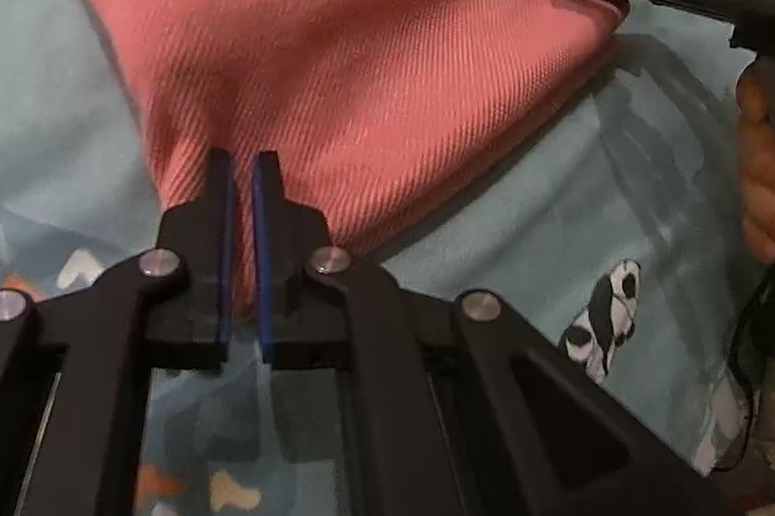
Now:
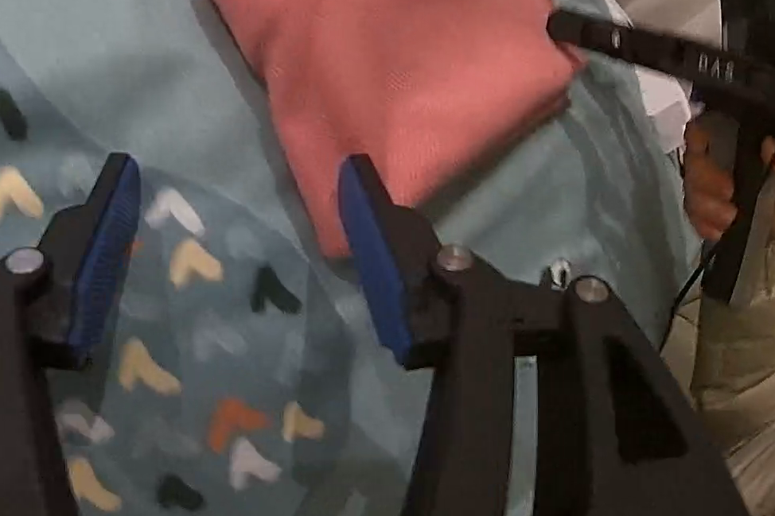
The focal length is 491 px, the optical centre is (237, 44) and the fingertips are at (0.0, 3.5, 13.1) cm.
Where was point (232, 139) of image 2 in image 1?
[144, 191]
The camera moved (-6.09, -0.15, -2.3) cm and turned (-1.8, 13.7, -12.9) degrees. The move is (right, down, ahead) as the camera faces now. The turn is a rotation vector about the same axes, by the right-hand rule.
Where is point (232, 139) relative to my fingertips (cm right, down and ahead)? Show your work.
In image 1: (144, 191)
Lens distortion: small
Corrected for the turn = (144, 191) rotated by (1.8, -13.7, 12.9) degrees = (-16, 146)
Disparity in x = -16 − 232 = -248 px
Pixels from centre = -16 − 237 = -253 px
Depth = (focal length × move right − pixels from centre × move ahead) / disparity = (491 × (-6.09) − (-253) × (-2.3)) / (-248) = (-2990.19 − 581.9) / (-248) = -3572.09 / (-248) = 14.4 cm
Right of the camera = (x − centre x) × depth / focal length = (232 − 237) × 14.4 / 491 = -0.1 cm
Down from the camera = (y − centre y) × depth / focal length = (139 − 44) × 14.4 / 491 = 2.8 cm
Offset = (right, down, depth) − fingertips = (-0.1, 2.8, 14.4) − (0.0, 3.5, 13.1) = (-0.1, -0.7, 1.3) cm
If I closed now, would that point be between the fingertips? maybe
